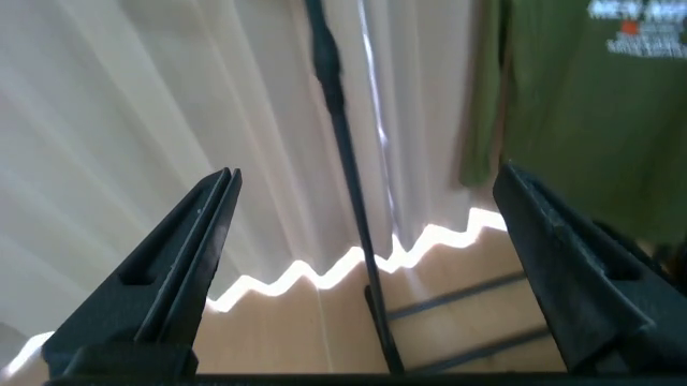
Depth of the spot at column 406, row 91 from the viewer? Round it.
0.73 meters
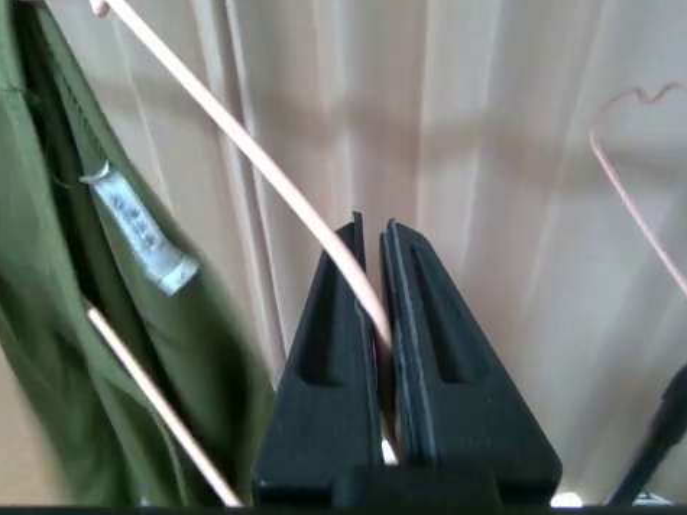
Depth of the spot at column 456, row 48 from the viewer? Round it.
0.53 meters
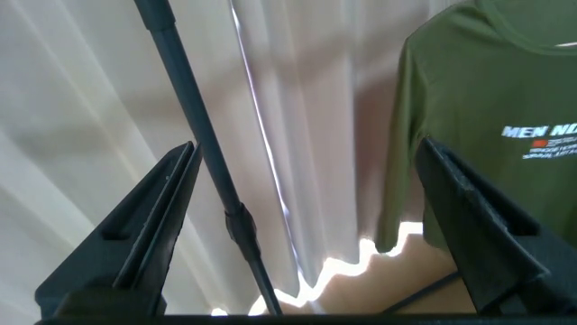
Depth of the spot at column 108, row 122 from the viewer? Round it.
0.49 meters
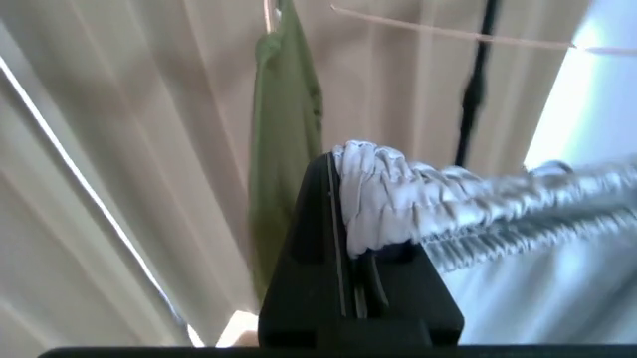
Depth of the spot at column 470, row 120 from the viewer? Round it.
0.83 meters
